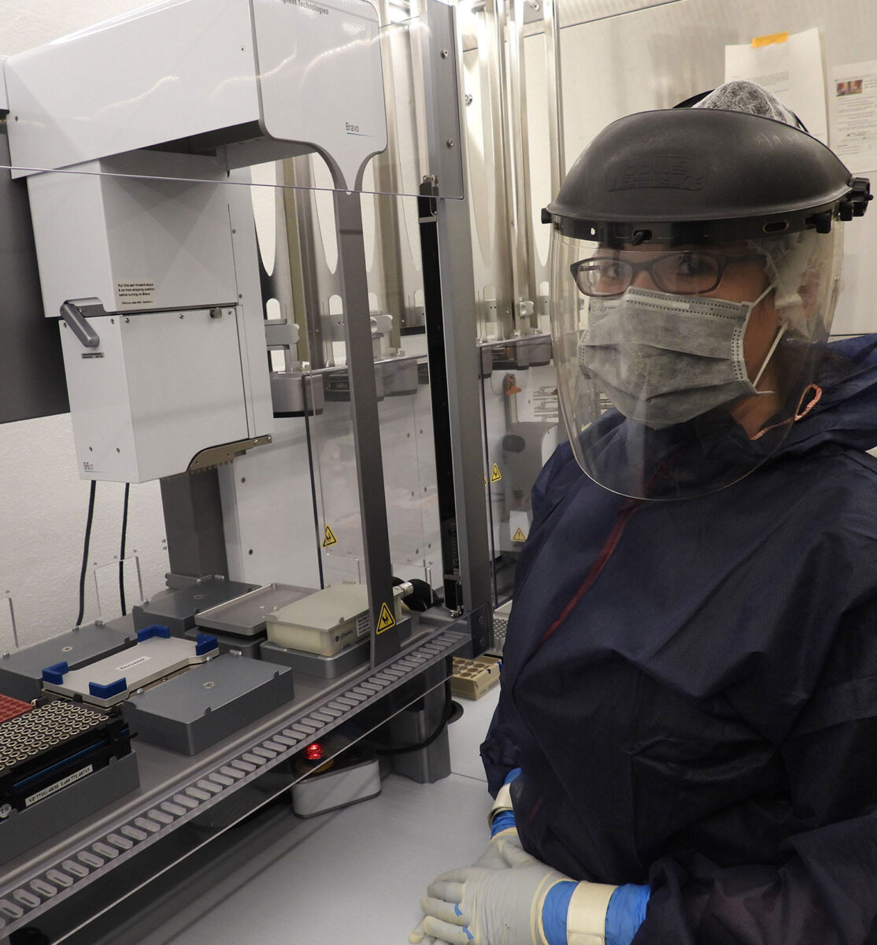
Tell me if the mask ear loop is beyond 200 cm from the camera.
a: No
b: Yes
a
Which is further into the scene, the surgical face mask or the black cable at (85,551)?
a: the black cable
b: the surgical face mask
a
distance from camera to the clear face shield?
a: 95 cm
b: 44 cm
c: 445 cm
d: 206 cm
a
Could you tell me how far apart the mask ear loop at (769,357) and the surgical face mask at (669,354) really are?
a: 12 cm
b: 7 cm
b
